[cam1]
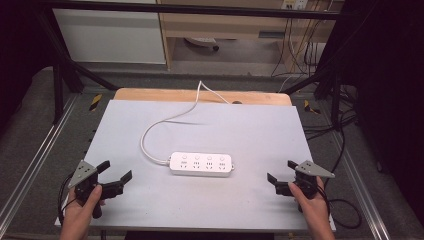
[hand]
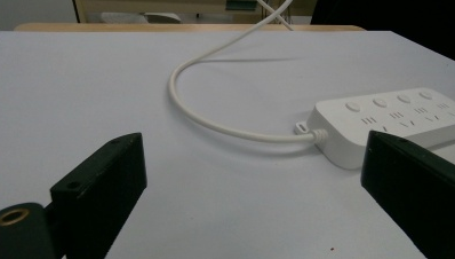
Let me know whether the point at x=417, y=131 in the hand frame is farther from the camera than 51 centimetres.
No.
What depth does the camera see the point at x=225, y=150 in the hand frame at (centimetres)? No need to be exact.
~22 centimetres.
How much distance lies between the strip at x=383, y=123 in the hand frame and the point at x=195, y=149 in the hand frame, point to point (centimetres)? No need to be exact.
~18 centimetres.
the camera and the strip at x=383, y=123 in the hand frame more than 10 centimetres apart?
Yes.
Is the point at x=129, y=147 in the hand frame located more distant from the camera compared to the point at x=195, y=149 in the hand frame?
No.
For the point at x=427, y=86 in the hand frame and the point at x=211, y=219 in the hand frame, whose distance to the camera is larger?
The point at x=427, y=86 in the hand frame.
